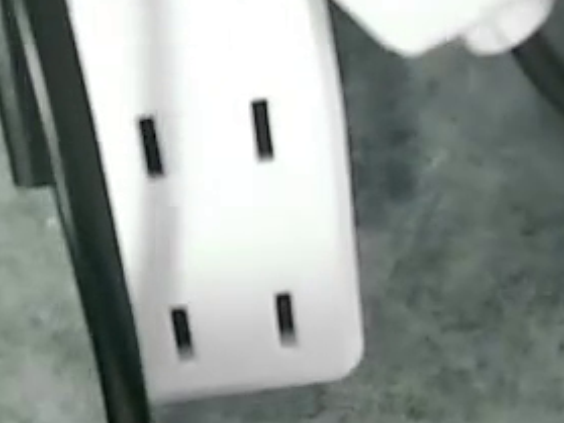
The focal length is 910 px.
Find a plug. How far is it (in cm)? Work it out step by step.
Location: (207, 51)
Opposite edges: (102, 160), (342, 110)
Apparent size = √((342 - 102)² + (160 - 110)²) = 245 px
Physical size ≈ 2.6 cm
Distance = focal length · physical size / apparent size = 910 · 2.6 / 245 = 9.7 cm
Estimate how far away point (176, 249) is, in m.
0.10
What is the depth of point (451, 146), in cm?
11.6
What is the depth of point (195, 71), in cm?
9.5
